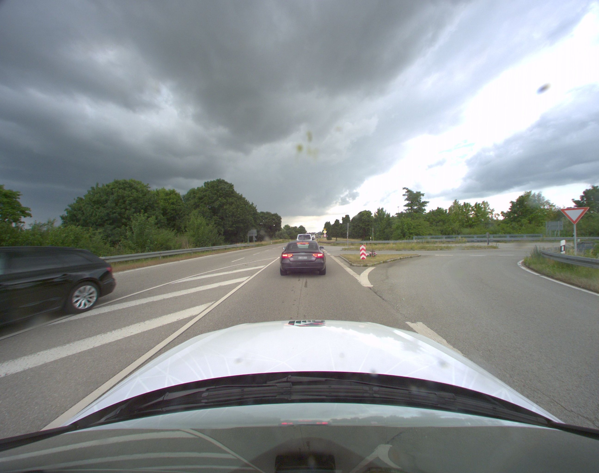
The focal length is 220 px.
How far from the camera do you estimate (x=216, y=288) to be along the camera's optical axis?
6833mm

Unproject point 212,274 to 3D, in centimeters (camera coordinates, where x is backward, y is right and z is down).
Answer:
(-946, -386, 164)

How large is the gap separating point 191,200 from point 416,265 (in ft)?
133

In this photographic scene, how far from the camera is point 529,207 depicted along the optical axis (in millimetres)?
39217

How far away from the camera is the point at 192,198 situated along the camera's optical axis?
4162cm

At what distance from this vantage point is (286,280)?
25.7 ft

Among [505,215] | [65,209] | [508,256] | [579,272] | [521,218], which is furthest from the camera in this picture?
[505,215]

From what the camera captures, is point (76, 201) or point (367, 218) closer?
point (76, 201)

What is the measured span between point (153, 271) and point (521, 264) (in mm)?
18437

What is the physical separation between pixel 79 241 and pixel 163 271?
6.54 metres

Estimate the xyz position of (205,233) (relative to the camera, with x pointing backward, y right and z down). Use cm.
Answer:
(-2566, -1126, -23)

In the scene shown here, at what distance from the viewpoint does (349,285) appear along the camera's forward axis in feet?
23.0

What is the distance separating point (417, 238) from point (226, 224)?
99.9 ft

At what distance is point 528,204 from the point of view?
4009 cm

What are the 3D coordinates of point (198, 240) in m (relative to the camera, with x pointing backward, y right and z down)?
(-24.37, -11.49, 0.58)

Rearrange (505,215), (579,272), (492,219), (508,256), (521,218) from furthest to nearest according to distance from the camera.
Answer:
(492,219)
(505,215)
(521,218)
(508,256)
(579,272)

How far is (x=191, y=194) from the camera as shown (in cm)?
4194

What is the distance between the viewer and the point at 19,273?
360cm

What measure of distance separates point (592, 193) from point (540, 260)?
137ft

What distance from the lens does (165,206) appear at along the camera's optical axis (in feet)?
128

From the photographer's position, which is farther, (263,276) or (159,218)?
(159,218)

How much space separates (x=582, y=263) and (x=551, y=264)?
2593mm
